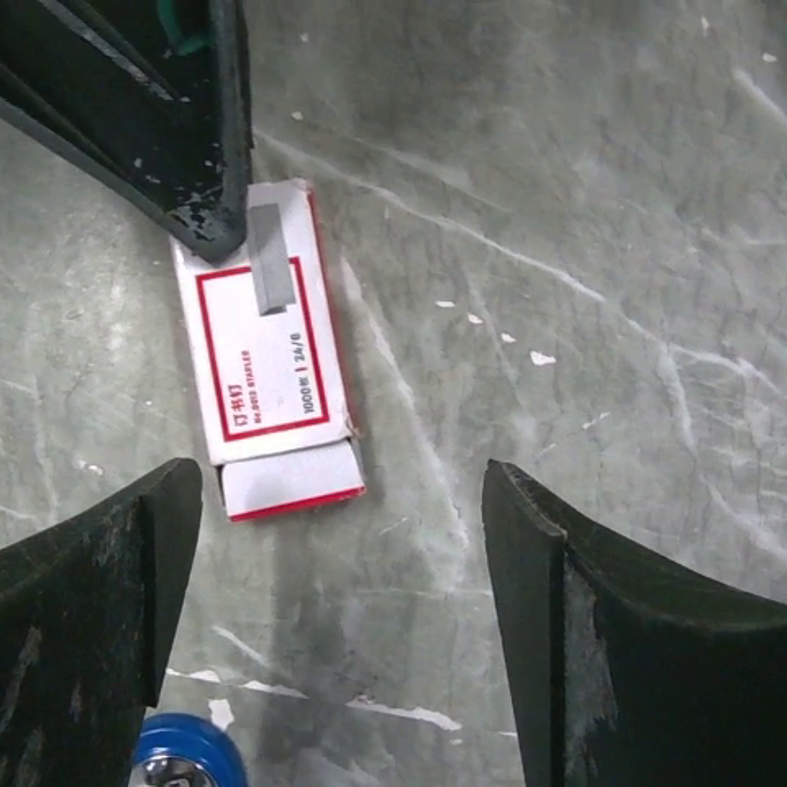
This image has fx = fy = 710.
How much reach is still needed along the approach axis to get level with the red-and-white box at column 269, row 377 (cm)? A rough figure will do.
4
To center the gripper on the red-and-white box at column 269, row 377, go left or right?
left
